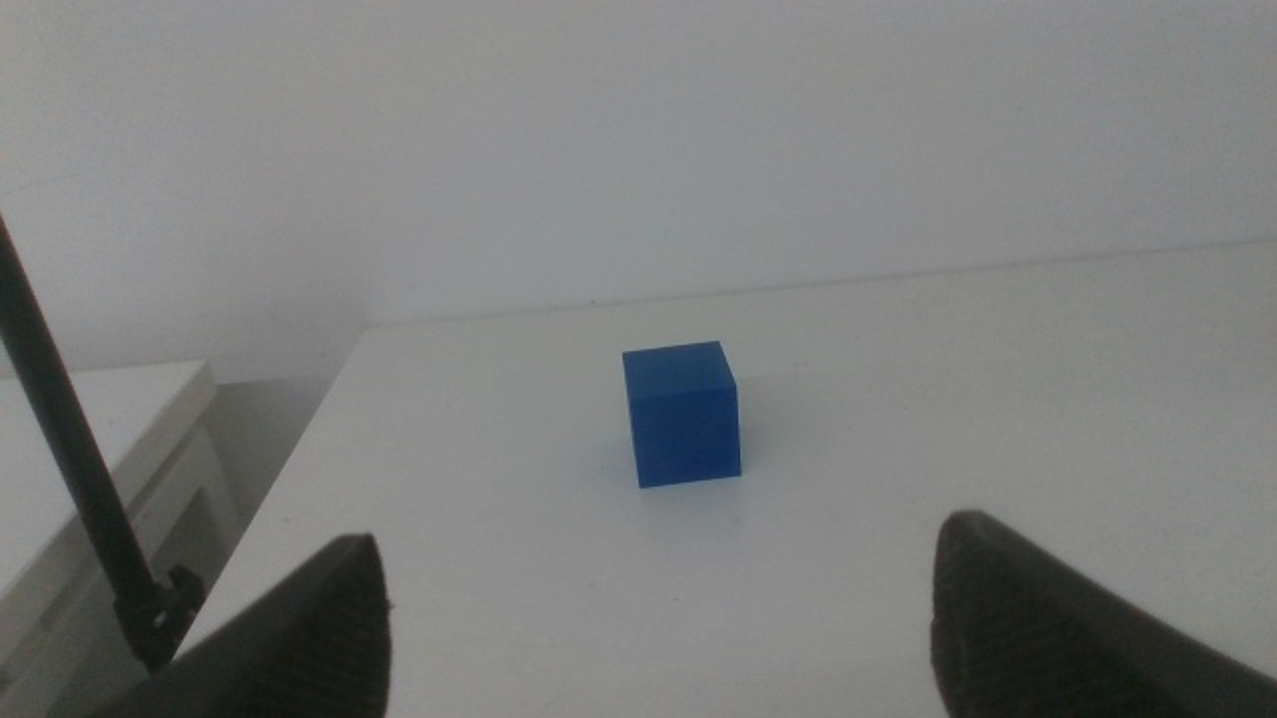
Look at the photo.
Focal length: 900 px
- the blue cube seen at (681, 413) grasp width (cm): 5
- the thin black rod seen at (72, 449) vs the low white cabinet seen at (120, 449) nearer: thin black rod
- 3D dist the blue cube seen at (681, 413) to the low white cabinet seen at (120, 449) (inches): 13
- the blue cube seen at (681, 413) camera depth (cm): 42
